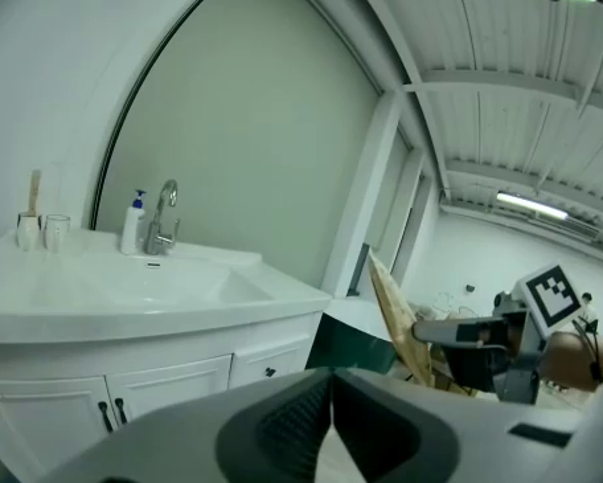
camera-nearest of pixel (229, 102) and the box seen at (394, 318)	the box seen at (394, 318)
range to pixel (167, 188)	0.604 meters
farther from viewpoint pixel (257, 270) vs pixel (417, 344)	pixel (257, 270)
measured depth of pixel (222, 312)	0.394 meters
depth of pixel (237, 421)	0.050 meters
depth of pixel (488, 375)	0.129 meters
